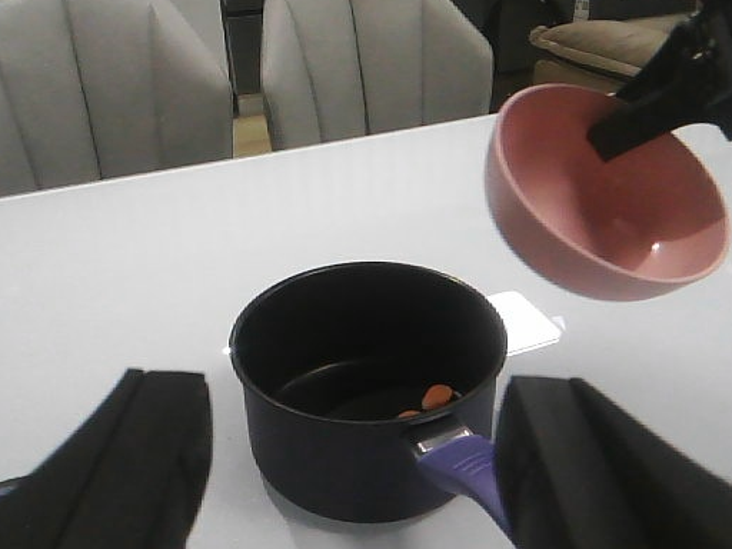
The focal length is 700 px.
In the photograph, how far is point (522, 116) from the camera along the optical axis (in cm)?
39.0

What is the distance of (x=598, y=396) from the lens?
103 millimetres

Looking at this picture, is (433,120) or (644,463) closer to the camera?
(644,463)

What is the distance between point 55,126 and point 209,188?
18.50 inches

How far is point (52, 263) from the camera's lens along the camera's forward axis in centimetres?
69.4

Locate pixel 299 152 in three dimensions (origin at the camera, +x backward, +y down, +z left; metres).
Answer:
(-0.927, -0.162, 0.088)

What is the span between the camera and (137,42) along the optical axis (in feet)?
3.828

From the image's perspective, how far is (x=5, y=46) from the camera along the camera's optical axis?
1085 mm

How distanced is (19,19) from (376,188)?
686 mm

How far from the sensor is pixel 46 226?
2.506ft

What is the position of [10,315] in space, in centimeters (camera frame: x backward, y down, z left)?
(-61.9, 3.6, 31.2)

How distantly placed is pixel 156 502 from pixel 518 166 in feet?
1.148

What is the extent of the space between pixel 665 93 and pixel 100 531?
367mm

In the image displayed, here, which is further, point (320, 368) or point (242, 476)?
point (320, 368)

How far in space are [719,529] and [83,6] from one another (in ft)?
4.175

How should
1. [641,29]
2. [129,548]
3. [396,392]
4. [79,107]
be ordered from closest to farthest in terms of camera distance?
[129,548], [396,392], [79,107], [641,29]

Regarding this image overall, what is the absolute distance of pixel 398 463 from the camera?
0.379 m

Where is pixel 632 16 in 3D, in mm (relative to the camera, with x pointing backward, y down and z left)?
(-1847, -672, -693)

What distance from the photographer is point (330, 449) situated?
0.376 meters

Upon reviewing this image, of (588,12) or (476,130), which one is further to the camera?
(588,12)

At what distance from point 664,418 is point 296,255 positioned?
0.363m

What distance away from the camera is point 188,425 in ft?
0.323

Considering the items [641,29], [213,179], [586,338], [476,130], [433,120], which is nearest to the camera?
[586,338]
